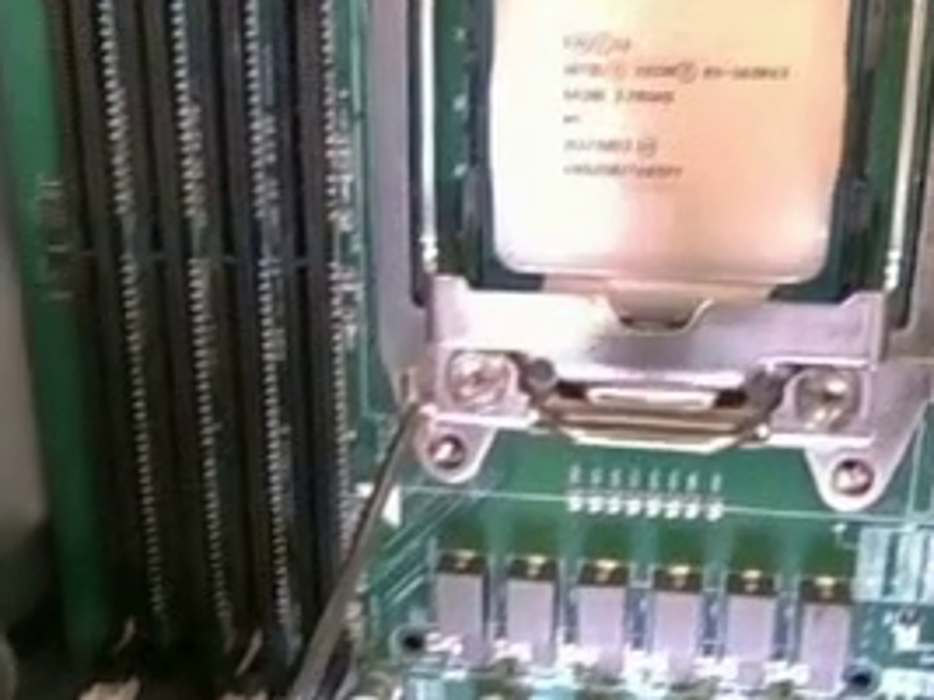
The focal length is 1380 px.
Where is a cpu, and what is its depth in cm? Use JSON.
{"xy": [680, 124], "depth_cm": 17.0}
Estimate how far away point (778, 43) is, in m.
0.165
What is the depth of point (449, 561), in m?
0.202
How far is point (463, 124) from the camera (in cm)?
18.0
